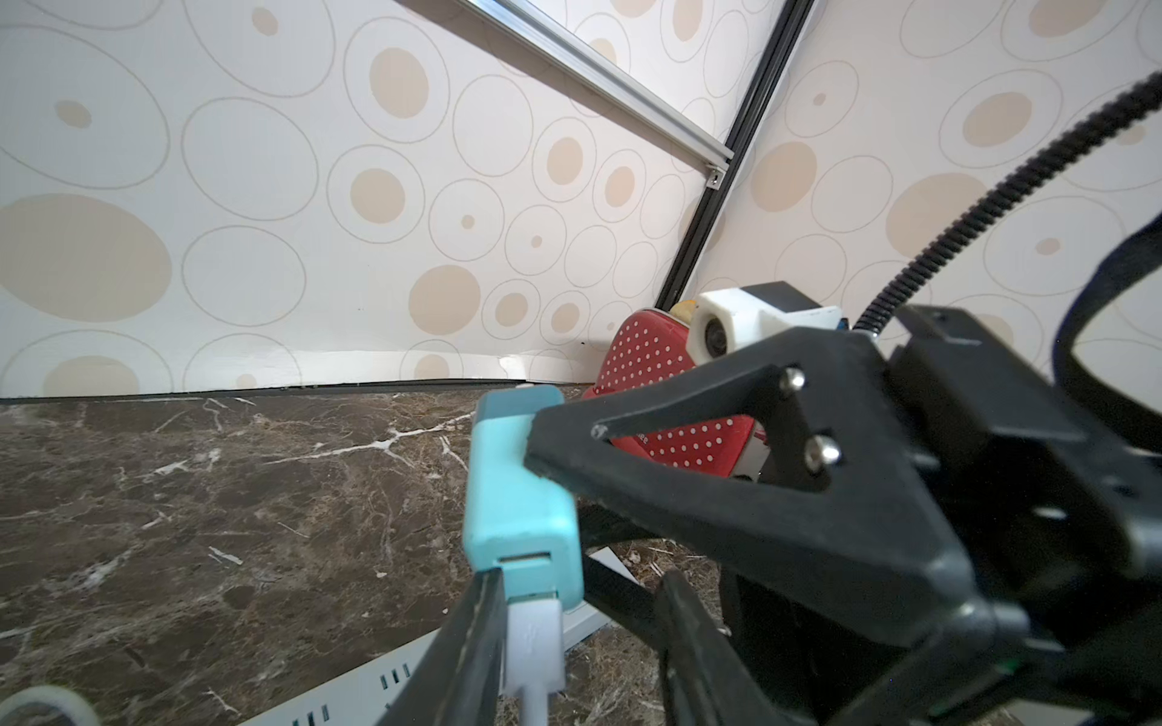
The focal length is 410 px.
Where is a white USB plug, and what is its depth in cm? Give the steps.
Pixel: (534, 647)
Opposite edges: (505, 663), (564, 661)
Size in pixels = √((564 - 505)² + (663 - 661)²) = 59 px
Actual size ≈ 1.3 cm
Distance from the camera = focal length · actual size / size in pixels = 410 · 1.3 / 59 = 9.0 cm
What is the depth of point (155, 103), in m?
0.338
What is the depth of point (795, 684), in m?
0.103
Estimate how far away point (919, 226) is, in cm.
54.7
